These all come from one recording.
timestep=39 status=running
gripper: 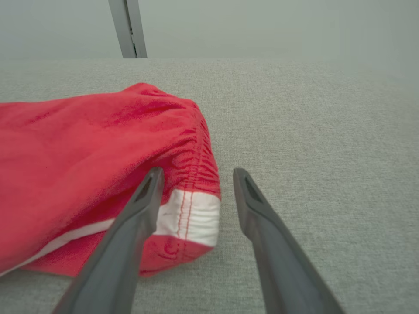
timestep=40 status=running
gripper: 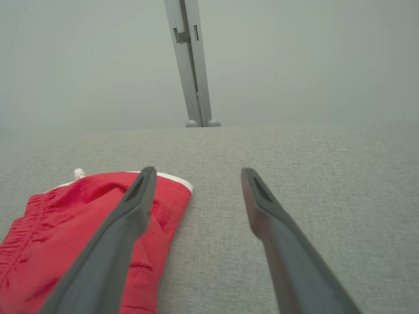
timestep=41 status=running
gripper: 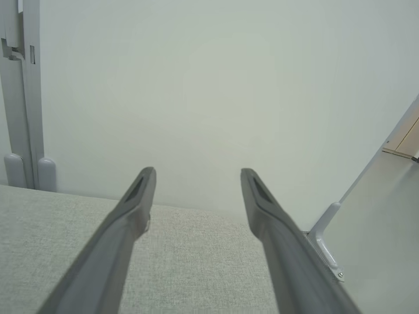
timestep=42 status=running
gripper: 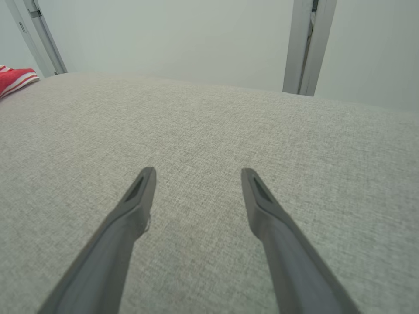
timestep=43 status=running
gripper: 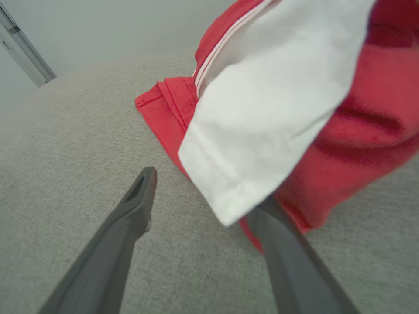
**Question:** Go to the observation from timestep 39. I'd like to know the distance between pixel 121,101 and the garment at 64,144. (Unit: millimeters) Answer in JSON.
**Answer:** {"answer_mm": 50}

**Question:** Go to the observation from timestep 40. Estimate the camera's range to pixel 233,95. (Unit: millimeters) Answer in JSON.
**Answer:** {"answer_mm": 623}

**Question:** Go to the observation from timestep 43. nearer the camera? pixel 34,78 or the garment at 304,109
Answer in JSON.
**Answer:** {"answer": "garment at 304,109"}

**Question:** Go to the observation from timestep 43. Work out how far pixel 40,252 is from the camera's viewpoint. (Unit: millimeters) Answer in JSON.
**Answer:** {"answer_mm": 147}

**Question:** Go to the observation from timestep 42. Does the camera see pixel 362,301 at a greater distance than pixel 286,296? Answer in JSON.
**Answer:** {"answer": true}

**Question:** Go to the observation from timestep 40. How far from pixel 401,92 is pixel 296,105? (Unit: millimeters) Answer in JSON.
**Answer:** {"answer_mm": 242}

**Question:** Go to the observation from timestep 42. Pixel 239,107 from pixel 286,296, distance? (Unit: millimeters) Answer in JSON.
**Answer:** {"answer_mm": 192}

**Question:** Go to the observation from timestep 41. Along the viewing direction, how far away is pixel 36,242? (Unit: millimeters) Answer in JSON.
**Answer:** {"answer_mm": 211}

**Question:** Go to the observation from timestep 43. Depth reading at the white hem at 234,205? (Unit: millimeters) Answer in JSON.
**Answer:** {"answer_mm": 84}

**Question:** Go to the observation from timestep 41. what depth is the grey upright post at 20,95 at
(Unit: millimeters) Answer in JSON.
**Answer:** {"answer_mm": 424}

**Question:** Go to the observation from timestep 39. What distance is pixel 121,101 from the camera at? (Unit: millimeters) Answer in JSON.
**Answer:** {"answer_mm": 145}

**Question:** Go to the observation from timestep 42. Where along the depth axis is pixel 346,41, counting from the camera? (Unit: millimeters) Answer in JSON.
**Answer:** {"answer_mm": 440}

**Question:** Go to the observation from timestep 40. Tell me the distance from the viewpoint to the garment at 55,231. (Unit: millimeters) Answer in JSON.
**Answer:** {"answer_mm": 143}

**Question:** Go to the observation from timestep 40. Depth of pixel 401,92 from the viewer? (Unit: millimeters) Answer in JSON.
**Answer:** {"answer_mm": 553}

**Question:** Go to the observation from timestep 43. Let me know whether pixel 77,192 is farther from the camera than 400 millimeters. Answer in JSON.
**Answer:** {"answer": false}

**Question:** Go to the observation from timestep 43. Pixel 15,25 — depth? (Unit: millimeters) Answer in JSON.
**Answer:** {"answer_mm": 806}

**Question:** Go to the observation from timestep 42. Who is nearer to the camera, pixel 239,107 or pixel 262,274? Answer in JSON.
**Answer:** {"answer": "pixel 262,274"}

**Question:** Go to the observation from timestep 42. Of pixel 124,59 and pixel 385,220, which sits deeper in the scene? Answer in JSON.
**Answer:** {"answer": "pixel 124,59"}

